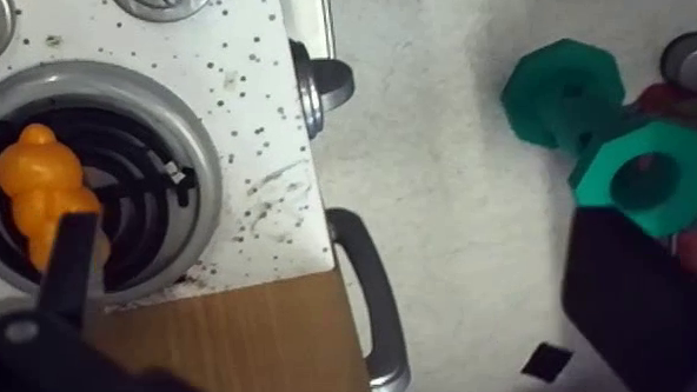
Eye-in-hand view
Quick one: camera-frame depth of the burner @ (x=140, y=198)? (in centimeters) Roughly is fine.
Approx. 40 cm
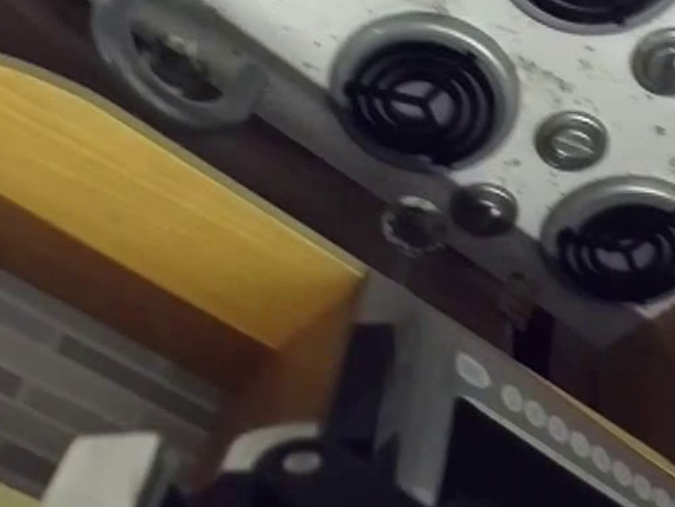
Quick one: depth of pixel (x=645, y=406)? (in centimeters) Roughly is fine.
Approx. 77 cm
